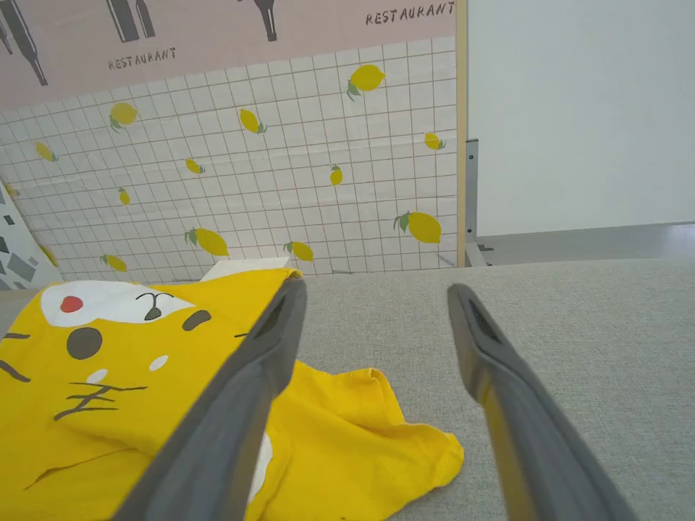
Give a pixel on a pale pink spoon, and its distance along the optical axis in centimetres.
I don't see a pale pink spoon.
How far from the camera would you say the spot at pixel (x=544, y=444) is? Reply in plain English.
The distance from the camera to the spot at pixel (x=544, y=444) is 6.0 cm.
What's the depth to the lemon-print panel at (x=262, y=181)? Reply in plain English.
Relative to the camera, the lemon-print panel at (x=262, y=181) sits at a depth of 89.9 cm.
